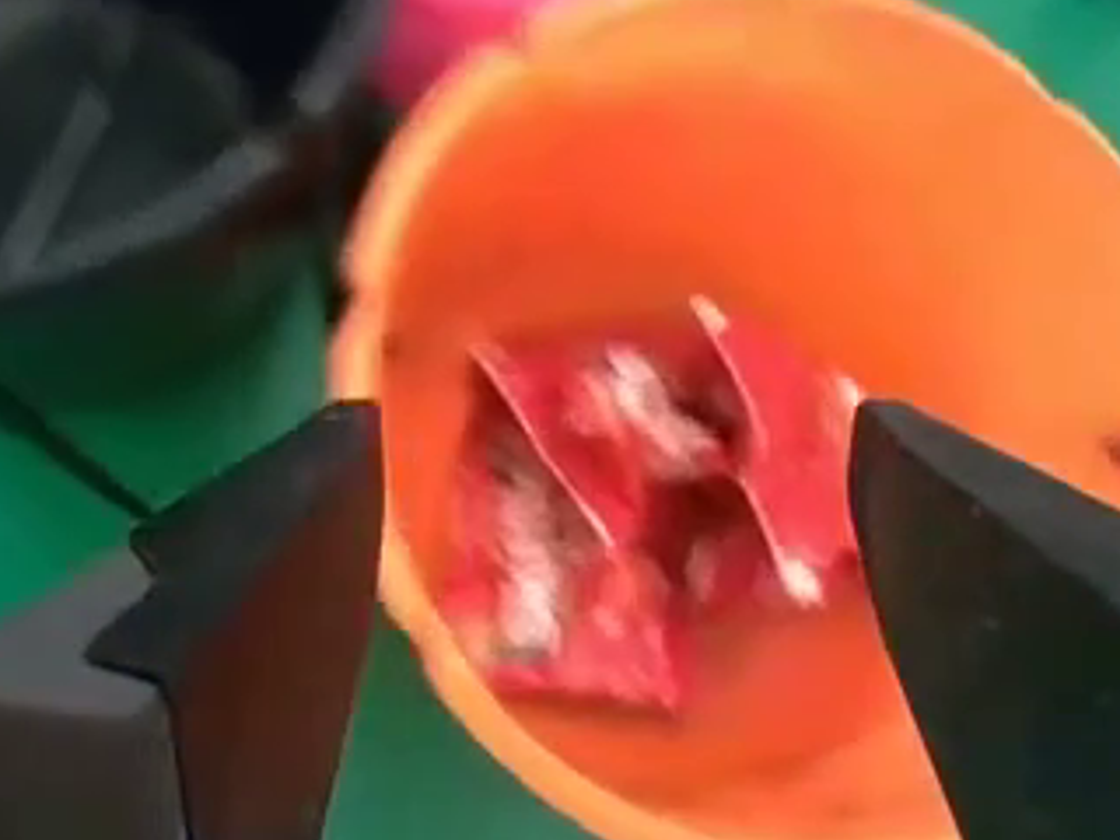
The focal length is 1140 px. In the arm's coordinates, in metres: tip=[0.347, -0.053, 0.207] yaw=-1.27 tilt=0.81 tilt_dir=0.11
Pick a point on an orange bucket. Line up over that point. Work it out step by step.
Orange bucket: pixel (757, 141)
Spot straight below the gripper: (412, 678)
Gap right in the picture ≈ 0.071 m
Gap up in the picture ≈ 0.116 m
Picture right, in the arm's axes = (cos(yaw), sin(yaw)) = (cos(-1.27), sin(-1.27)) = (0.296, -0.955)
Picture up, in the arm's axes = (-sin(yaw), cos(yaw)) = (0.955, 0.296)
Move = gap right · picture right + gap up · picture up = 0.071 · (0.296, -0.955) + 0.116 · (0.955, 0.296) = (0.132, -0.033) m
New position = tip + move = (0.347, -0.053) + (0.132, -0.033) = (0.479, -0.086) m
Distance to move = √(0.132² + (-0.033)²) = 0.136 m
Already lined up (within 0.02 m)? 0.136 ≥ 0.02, so no
